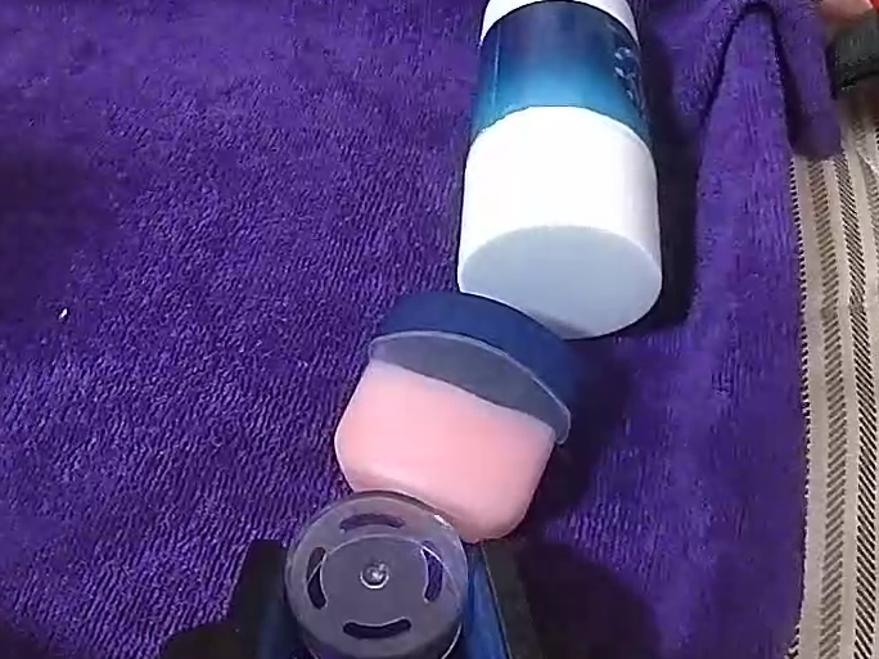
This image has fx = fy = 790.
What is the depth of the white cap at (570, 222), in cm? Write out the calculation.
True span ~ 3.3 cm
Edge pixels: (461, 222), (658, 222)
Span in the image = 658 - 461 = 197 px
Depth = focal length * true span / span in the image = 790 * 3.3 / 197 = 13.2 cm
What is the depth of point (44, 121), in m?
0.19
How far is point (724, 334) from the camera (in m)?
0.12
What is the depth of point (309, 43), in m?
0.19
